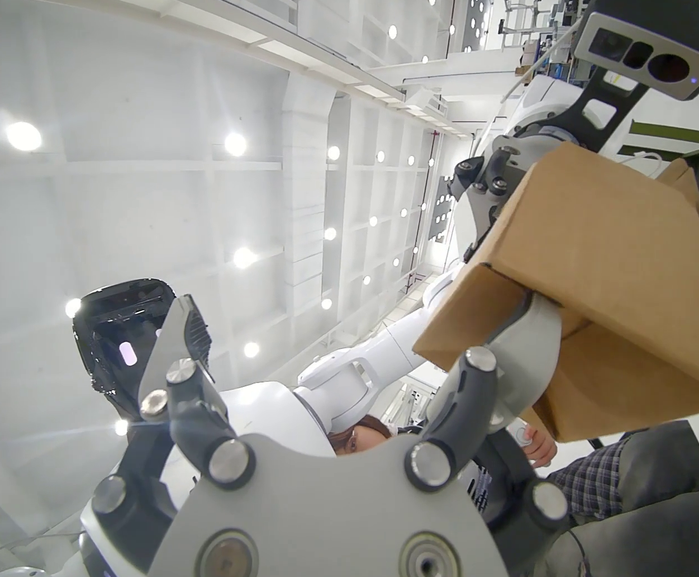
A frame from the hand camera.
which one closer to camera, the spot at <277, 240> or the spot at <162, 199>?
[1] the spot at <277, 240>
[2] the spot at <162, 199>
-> 2
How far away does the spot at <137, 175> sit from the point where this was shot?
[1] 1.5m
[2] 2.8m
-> 2
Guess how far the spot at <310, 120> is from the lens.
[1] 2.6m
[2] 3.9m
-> 2
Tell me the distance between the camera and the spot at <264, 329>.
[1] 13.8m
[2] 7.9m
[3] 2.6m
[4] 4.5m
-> 4
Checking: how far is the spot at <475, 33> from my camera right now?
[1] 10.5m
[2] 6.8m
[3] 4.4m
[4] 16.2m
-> 3
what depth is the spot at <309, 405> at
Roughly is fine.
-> 0.4m
